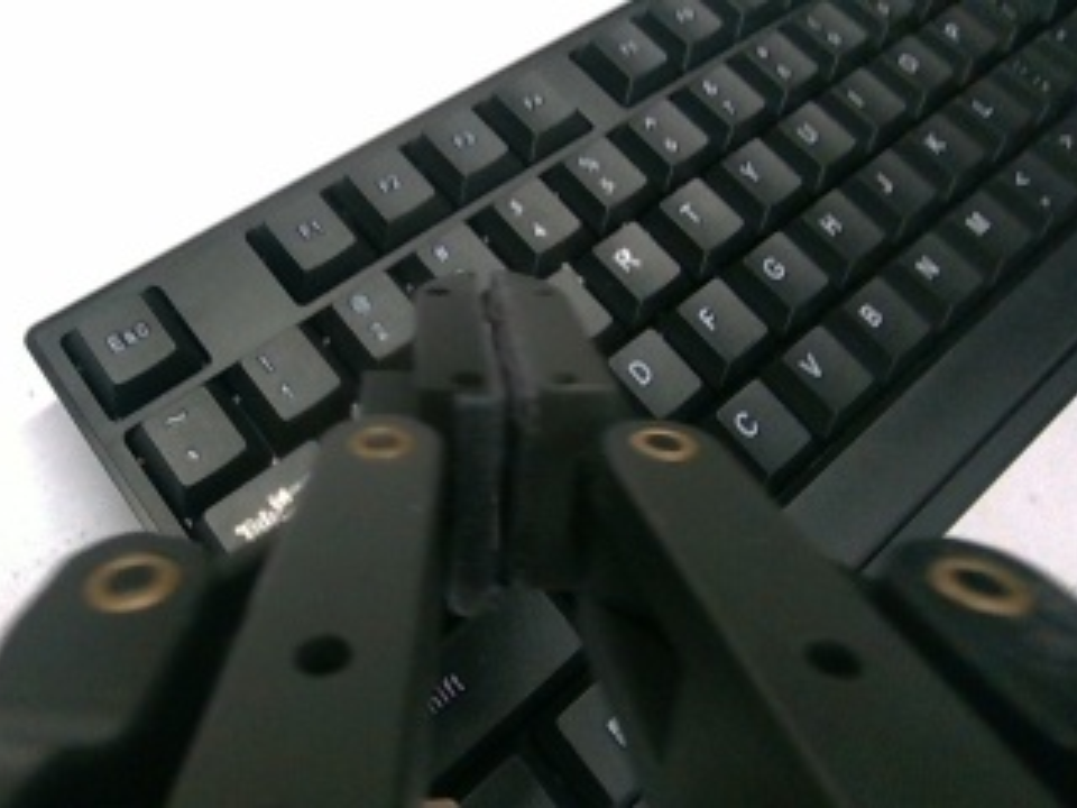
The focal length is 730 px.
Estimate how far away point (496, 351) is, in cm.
9.1
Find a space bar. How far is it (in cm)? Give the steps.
Pixel: (920, 442)
Edges: (941, 360), (1000, 420)
Apparent size = √((1000 - 941)² + (420 - 360)²) = 84 px
Physical size ≈ 1.5 cm
Depth = focal length × physical size / apparent size = 730 × 1.5 / 84 = 13.0 cm
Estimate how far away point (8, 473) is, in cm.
13.4
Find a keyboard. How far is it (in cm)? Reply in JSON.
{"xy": [816, 190], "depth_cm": 15.6}
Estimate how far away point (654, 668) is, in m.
0.070
